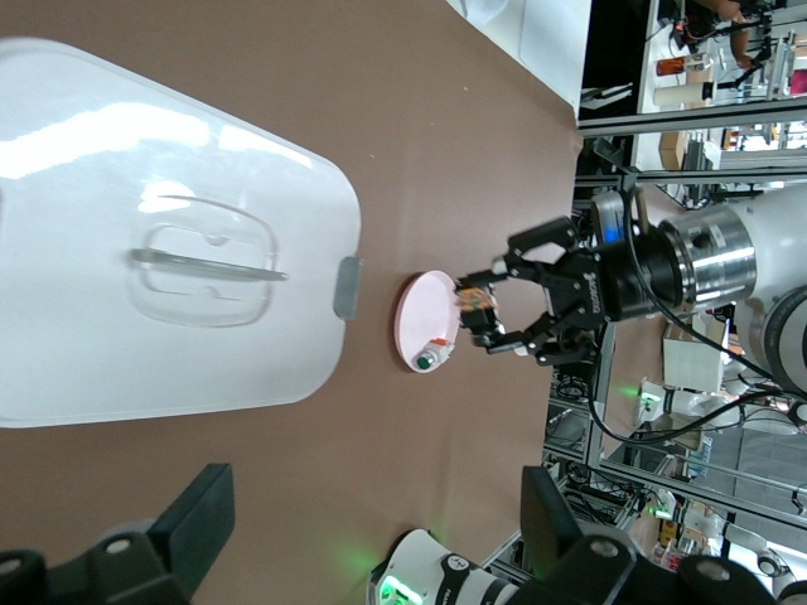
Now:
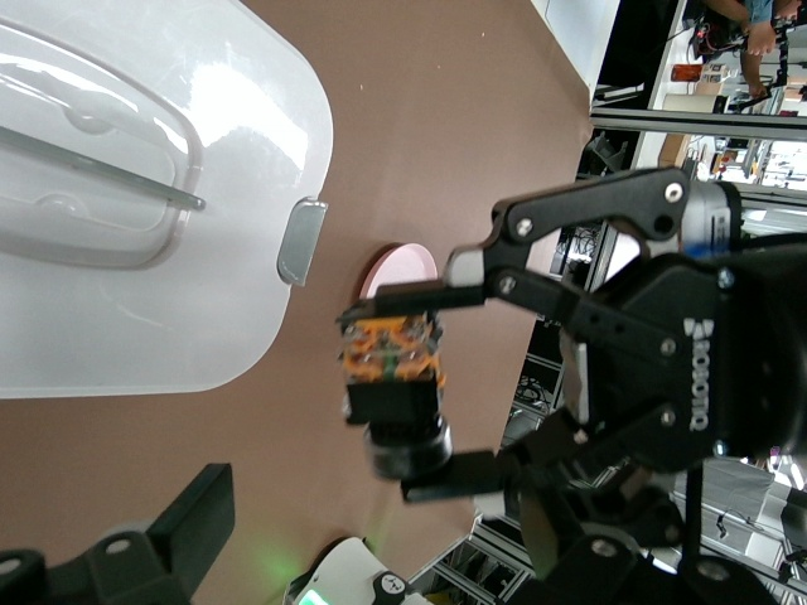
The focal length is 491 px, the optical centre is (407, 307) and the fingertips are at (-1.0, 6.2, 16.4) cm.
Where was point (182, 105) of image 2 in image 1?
[264, 216]
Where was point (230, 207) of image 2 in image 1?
[299, 274]
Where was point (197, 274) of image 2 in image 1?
[284, 322]
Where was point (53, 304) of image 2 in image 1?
[207, 352]
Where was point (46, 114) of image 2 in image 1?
[193, 240]
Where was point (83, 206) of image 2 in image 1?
[218, 290]
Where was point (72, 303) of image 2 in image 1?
[216, 350]
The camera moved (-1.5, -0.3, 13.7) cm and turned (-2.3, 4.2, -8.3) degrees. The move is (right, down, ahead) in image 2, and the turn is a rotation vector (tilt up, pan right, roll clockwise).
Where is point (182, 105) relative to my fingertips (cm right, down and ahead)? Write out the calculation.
Match in image 1: (264, 216)
Lens distortion: small
Corrected for the turn = (264, 216) rotated by (2.3, -4.2, 8.3) degrees = (239, 170)
Disparity in y = 170 − 105 = 65 px
Pixels from centre = 170 − 307 = -137 px
Depth = (focal length × move down − pixels from centre × move ahead) ÷ disparity = (491 × (-0.3) − (-137) × 13.7) ÷ 65 = (-147.3 − (-1876.9)) ÷ 65 = 1729.6 ÷ 65 = 26.6 cm
Right of the camera ≈ -12.4 cm
Down from the camera ≈ -11.1 cm
From the fingertips = (right, down, depth) − fingertips = (-12.4, -11.1, 26.6) − (-1.0, 6.2, 16.4) = (-11.4, -17.3, 10.2) cm
Would closing now pinch that exact spot? no
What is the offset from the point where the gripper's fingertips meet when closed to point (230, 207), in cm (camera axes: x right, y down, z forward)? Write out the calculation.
Match in image 1: (299, 274)
Lens distortion: small
Corrected for the turn = (299, 274) rotated by (2.3, -4.2, 8.3) degrees = (268, 235)
Disparity in x = 268 − 230 = 38 px
Pixels from centre = 268 − 407 = -139 px
Depth = (focal length × move right − pixels from centre × move ahead) ÷ disparity = (491 × (-1.5) − (-139) × 13.7) ÷ 38 = (-736.5 − (-1904.3)) ÷ 38 = 1167.8 ÷ 38 = 30.7 cm
Right of the camera = (x − centre x) × depth ÷ focal length = (230 − 407) × 30.7 ÷ 491 = -11.1 cm
Down from the camera = (y − centre y) × depth ÷ focal length = (207 − 307) × 30.7 ÷ 491 = -6.3 cm
From the fingertips = (right, down, depth) − fingertips = (-11.1, -6.3, 30.7) − (-1.0, 6.2, 16.4) = (-10.1, -12.5, 14.3) cm
Would closing now pinch that exact spot? no
